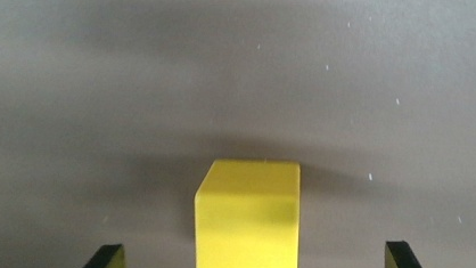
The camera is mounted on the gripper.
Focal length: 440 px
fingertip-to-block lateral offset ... left 6 mm
